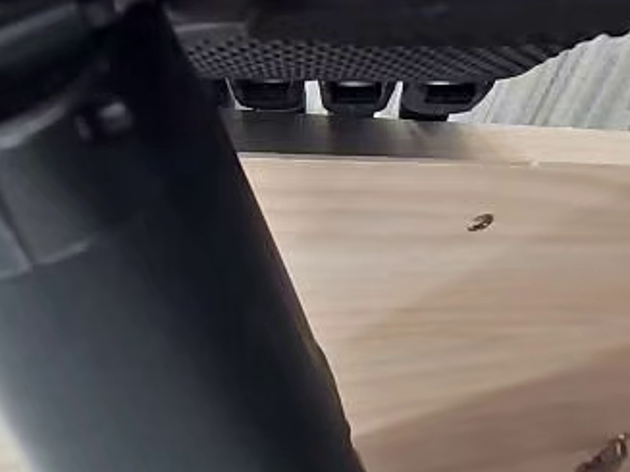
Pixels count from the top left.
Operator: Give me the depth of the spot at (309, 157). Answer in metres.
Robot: 0.134 metres, roughly.
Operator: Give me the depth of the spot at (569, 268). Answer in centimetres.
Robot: 21.7 centimetres or so.
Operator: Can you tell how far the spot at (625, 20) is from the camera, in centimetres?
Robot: Around 6.4 centimetres.
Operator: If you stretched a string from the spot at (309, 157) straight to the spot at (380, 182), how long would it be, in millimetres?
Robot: Roughly 23 millimetres in a straight line.
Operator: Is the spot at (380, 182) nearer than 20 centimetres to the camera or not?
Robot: yes
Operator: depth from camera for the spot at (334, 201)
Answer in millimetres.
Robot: About 147 millimetres.
